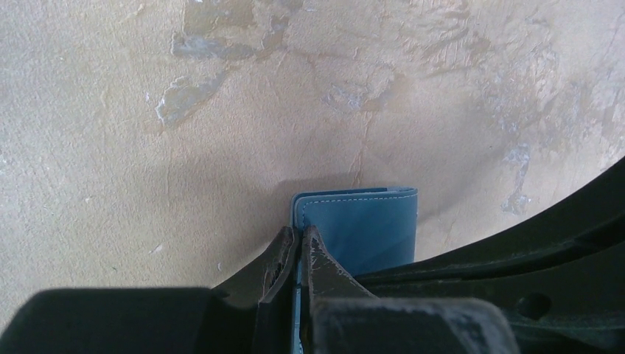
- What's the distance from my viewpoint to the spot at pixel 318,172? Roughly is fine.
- ~163 mm
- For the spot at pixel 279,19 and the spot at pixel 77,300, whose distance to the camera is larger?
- the spot at pixel 279,19
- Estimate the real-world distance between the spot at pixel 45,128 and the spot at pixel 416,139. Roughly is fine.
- ~174 mm
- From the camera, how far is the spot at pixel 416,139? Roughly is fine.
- ~189 mm
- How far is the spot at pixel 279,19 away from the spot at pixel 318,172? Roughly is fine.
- ~73 mm
